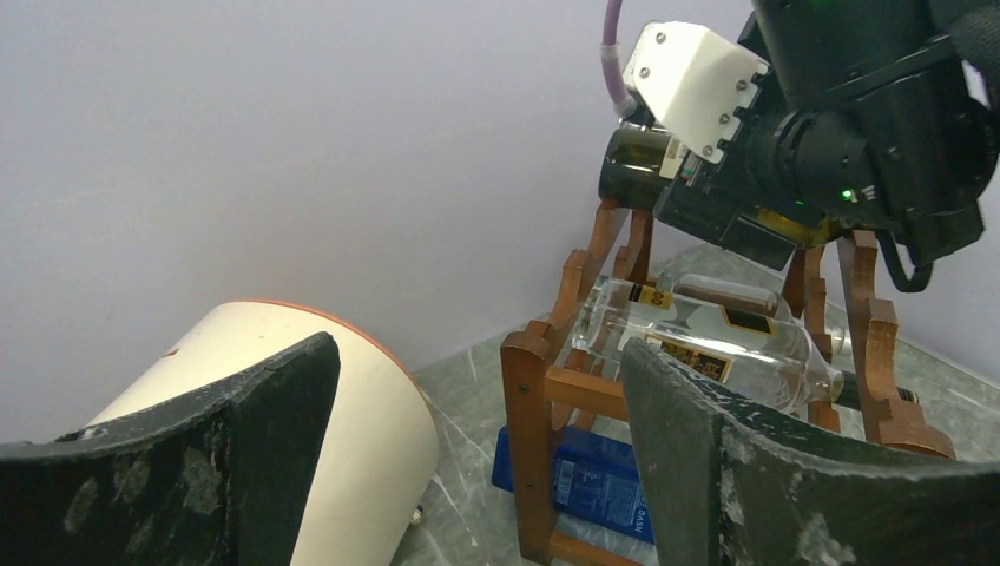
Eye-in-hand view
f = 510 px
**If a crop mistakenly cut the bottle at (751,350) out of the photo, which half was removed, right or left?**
right

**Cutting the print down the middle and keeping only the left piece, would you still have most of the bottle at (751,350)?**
no

